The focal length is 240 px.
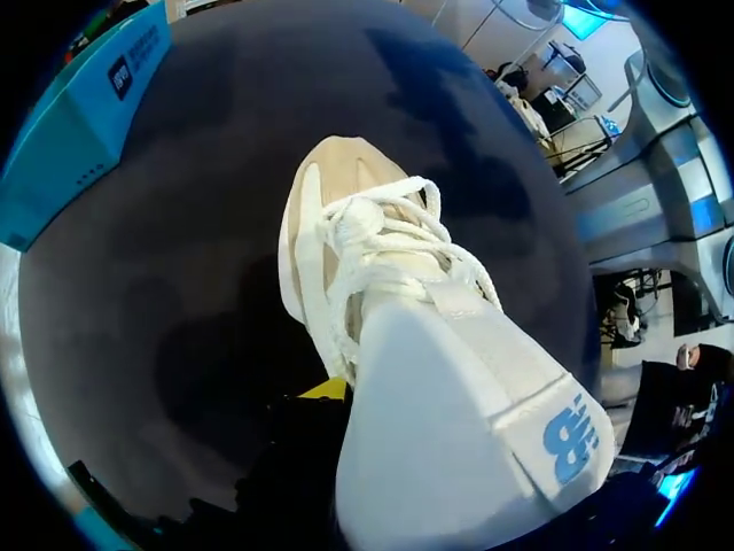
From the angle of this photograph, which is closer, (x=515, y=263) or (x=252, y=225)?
(x=252, y=225)

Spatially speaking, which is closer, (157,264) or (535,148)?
(157,264)

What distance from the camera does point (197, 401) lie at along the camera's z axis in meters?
0.14

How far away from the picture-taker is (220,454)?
0.430 ft

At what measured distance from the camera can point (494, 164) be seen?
257mm

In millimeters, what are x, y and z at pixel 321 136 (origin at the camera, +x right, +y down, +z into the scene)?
(-41, -139, 200)

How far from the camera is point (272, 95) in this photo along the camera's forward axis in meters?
0.20

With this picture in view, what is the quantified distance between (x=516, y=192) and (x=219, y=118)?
365 mm

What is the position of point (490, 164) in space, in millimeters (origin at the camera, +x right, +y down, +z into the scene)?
(160, -149, 255)

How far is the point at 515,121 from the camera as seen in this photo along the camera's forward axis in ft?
1.01

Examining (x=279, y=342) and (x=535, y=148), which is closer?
(x=279, y=342)

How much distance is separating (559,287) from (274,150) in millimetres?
377

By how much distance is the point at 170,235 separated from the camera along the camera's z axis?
15.0cm

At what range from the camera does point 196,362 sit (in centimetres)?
14.2

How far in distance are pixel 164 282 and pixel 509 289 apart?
323mm

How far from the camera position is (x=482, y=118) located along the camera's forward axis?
0.28m

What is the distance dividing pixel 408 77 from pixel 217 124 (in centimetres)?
26.5
